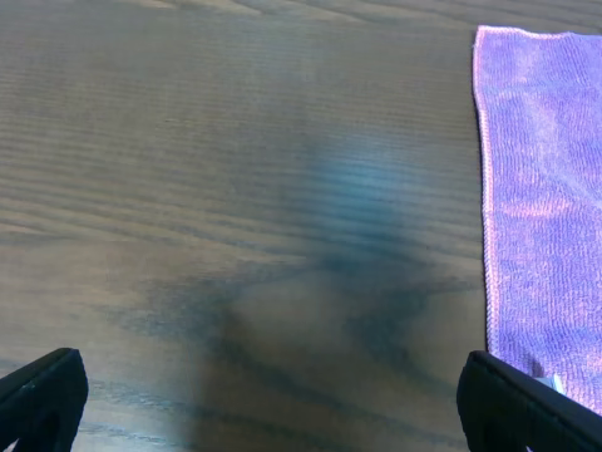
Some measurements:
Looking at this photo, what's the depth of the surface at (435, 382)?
7.6 in.
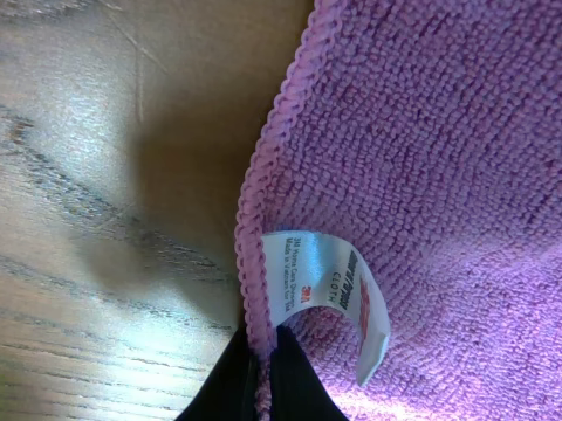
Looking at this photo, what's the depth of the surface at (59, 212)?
2.9 in.
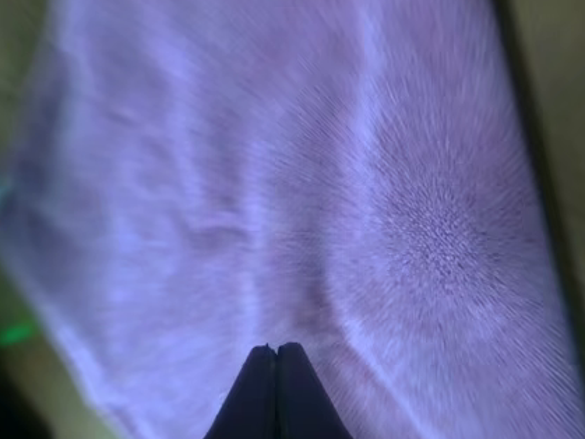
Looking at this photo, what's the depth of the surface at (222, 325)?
8.2 in.
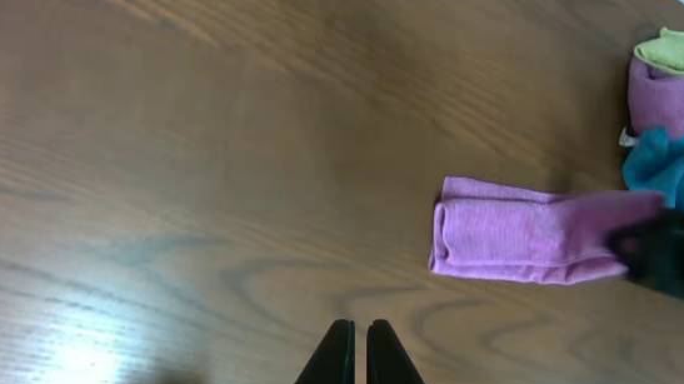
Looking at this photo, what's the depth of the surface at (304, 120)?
17.1 in.
